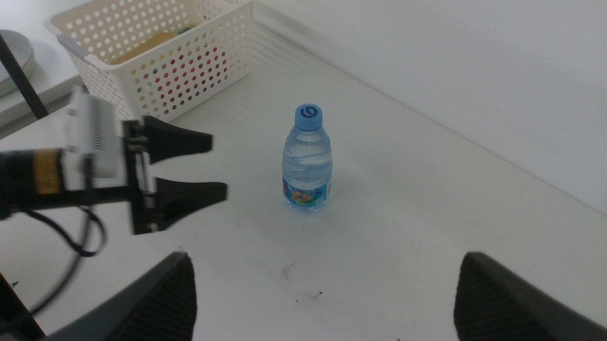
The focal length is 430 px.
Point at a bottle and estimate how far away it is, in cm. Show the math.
Position in the image: (306, 154)
Edge pixels: (283, 158), (331, 158)
Size in the image = 331 - 283 = 48 px
Real size ~ 5.8 cm
Distance = focal length * real size / size in the image = 430 * 5.8 / 48 = 52.0 cm
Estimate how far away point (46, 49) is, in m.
0.81
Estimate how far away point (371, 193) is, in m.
0.62
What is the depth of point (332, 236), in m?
0.57
